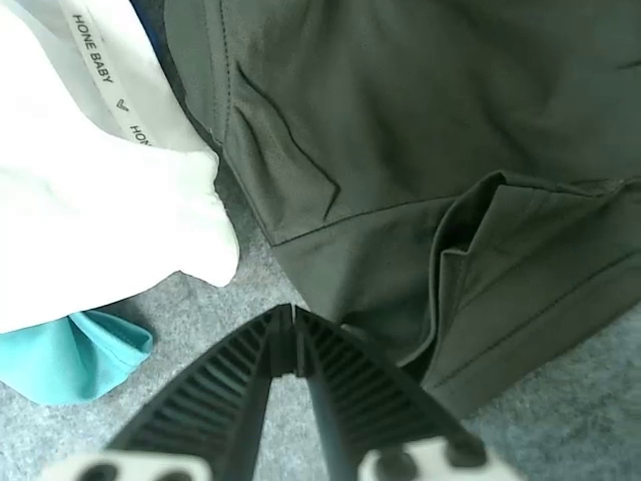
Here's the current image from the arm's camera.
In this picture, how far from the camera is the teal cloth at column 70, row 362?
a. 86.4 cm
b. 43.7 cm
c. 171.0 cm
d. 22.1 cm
d

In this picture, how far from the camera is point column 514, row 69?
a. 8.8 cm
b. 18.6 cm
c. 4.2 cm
b

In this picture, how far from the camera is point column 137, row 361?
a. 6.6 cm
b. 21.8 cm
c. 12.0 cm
b

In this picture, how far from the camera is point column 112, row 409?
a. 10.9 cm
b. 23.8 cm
b

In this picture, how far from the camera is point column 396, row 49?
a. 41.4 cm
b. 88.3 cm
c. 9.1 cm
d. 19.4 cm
d

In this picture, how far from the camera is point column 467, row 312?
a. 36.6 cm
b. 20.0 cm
b

